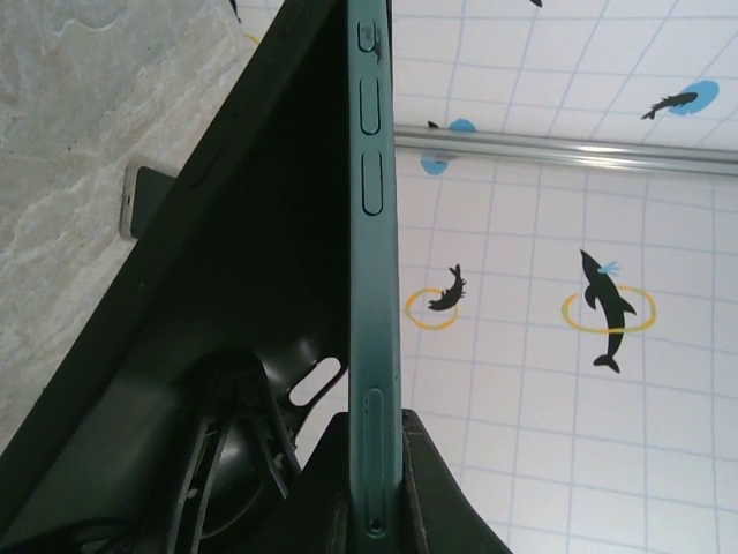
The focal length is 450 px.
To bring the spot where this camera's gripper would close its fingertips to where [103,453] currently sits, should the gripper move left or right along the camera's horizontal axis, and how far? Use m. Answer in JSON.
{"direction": "left", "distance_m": 0.055}

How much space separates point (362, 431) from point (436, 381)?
0.637 meters

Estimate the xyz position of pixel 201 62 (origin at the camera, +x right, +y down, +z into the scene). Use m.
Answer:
(-0.189, -0.245, 0.508)

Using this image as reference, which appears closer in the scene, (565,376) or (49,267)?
(49,267)

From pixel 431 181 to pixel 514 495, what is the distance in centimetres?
50.0

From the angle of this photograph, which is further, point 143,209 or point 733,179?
point 733,179

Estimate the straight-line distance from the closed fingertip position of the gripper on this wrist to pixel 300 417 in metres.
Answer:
0.075

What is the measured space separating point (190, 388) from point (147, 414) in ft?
0.041

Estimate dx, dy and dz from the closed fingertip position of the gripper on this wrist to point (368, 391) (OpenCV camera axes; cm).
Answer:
(-0.1, -1.6, -2.6)

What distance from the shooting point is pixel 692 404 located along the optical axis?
63.7 cm

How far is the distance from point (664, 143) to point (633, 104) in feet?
0.380

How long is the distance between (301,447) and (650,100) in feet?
2.313

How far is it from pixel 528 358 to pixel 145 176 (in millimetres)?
561

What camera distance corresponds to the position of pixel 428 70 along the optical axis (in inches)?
25.36

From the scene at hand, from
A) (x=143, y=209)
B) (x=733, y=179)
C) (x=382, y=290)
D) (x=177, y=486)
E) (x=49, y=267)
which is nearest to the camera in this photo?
(x=382, y=290)

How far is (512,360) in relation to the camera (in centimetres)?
68.0

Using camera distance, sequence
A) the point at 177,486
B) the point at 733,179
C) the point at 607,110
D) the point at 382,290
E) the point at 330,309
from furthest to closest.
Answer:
the point at 733,179
the point at 607,110
the point at 330,309
the point at 177,486
the point at 382,290

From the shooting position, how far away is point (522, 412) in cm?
65.9

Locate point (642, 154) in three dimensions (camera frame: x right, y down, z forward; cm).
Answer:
(44.1, -20.0, 71.7)

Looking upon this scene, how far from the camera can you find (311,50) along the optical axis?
9.1 cm

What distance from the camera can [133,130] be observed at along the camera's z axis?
0.415 meters

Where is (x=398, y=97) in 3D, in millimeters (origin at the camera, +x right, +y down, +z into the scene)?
(48, -285, 708)

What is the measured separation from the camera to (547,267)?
71.2 centimetres

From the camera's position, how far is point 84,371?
84 millimetres

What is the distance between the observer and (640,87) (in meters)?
0.606

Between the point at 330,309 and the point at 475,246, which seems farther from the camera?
the point at 475,246

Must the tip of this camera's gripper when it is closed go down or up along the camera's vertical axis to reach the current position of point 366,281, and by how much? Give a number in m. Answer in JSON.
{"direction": "up", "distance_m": 0.033}
